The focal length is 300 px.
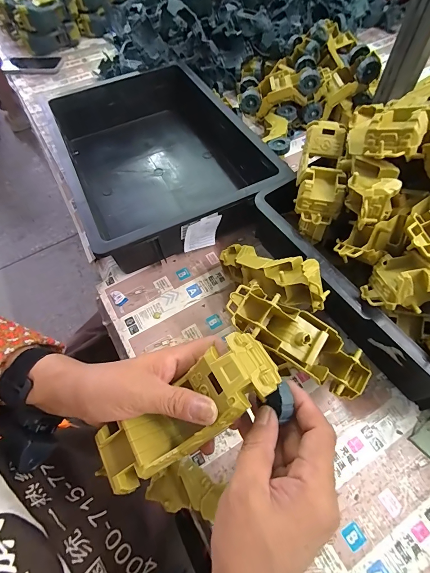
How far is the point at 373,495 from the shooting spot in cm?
33.4

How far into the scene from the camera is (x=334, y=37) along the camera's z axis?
70.1 cm

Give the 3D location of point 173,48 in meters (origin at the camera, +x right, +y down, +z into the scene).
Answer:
(-0.097, -0.552, 0.698)

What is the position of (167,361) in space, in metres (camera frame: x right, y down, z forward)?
(-0.041, 0.065, 0.261)

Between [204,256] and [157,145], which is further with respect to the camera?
[157,145]

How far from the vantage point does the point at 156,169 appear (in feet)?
2.00

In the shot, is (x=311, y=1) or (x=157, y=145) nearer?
(x=157, y=145)

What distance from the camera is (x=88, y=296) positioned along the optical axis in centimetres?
128.8

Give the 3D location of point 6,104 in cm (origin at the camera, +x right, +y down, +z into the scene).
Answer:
(-142.3, -124.5, 205.1)

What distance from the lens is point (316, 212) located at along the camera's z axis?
369mm

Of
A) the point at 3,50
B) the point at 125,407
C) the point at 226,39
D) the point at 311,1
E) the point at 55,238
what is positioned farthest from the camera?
the point at 55,238

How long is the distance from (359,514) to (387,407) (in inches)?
4.89

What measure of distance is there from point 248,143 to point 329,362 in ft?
1.31

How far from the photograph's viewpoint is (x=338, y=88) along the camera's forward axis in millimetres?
579

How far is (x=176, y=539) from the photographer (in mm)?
327

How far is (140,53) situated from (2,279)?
3.932ft

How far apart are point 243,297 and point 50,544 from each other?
0.28 metres

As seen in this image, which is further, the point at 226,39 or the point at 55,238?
the point at 55,238

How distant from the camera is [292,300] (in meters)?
0.36

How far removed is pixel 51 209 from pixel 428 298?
68.81 inches

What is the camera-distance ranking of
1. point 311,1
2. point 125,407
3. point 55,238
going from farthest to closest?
point 55,238
point 311,1
point 125,407

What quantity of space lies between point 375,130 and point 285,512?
0.35 metres

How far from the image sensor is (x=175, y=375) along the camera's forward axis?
0.867ft
